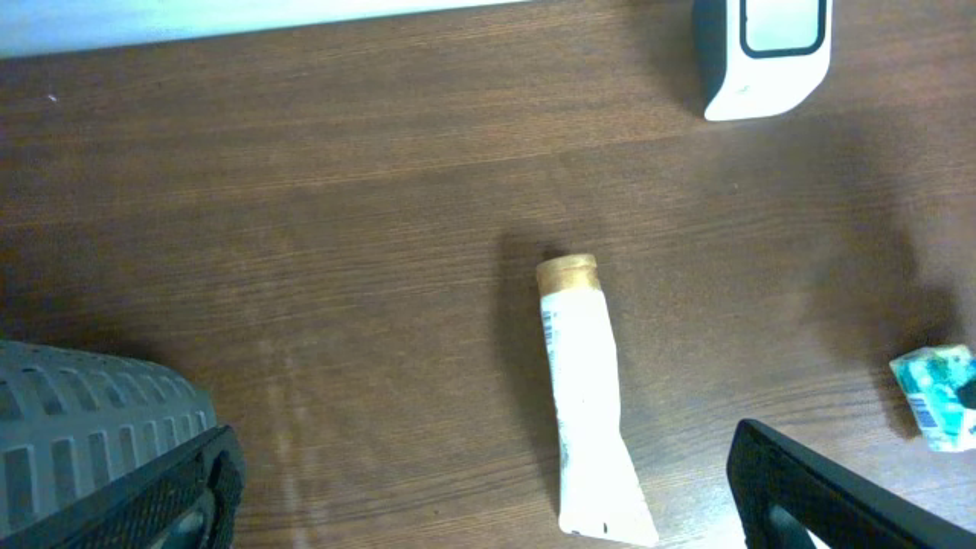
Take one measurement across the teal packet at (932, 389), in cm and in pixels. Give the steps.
Real size ≈ 8.4 cm
Endpoints: (932, 346), (932, 450)
Apparent size = 450 - 346 = 104 px
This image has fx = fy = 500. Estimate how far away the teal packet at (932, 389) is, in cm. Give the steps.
Depth = focal length * real size / apparent size = 500 * 8.4 / 104 = 40.4 cm
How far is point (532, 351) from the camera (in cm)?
41.2
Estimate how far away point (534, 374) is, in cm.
40.9
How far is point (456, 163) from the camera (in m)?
0.431
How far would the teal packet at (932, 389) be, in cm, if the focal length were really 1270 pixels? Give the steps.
Depth = focal length * real size / apparent size = 1270 * 8.4 / 104 = 102.6 cm
